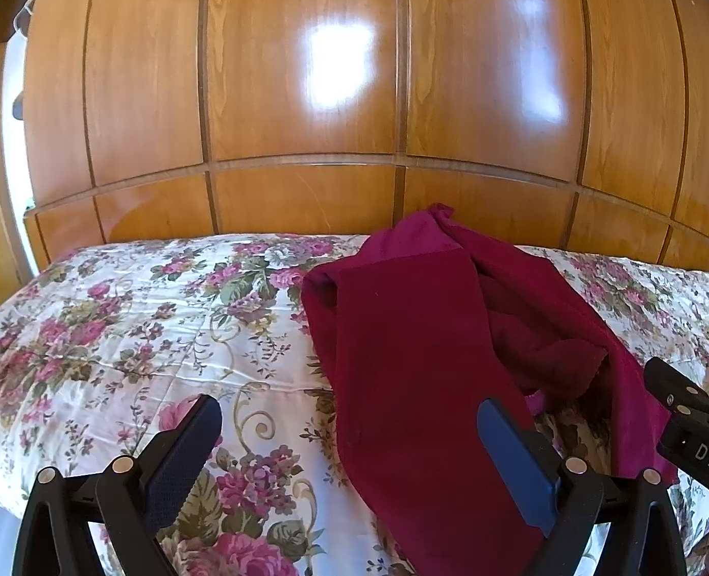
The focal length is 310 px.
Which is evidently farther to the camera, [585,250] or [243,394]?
[585,250]

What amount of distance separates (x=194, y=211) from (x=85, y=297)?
34.0 centimetres

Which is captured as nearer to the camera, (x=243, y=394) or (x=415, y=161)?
(x=243, y=394)

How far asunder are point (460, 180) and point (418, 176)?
87 mm

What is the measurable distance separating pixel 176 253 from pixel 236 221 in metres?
0.19

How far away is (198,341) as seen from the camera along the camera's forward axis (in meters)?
0.31

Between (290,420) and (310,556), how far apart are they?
119 millimetres

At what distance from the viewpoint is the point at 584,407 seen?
0.24 m

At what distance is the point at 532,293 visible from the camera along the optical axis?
1.080 ft

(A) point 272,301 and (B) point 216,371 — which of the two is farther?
(A) point 272,301

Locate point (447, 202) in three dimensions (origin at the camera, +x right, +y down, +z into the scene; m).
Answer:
(0.191, -0.178, 0.614)

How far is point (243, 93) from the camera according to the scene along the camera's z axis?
1.735ft

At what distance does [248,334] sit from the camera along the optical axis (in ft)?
1.05

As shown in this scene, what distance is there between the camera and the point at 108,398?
236 millimetres

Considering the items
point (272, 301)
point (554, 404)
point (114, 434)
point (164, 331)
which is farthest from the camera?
point (272, 301)

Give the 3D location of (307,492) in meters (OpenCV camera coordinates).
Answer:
(-0.034, 0.147, 0.192)

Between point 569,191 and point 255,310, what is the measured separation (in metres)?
0.68

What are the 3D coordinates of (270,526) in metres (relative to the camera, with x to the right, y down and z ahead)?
(-0.058, 0.162, 0.166)

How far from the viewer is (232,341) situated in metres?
0.31

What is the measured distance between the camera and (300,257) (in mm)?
482

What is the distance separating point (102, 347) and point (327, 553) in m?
0.35

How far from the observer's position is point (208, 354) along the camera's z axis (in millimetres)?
290

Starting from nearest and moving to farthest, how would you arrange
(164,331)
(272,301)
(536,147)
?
1. (164,331)
2. (272,301)
3. (536,147)
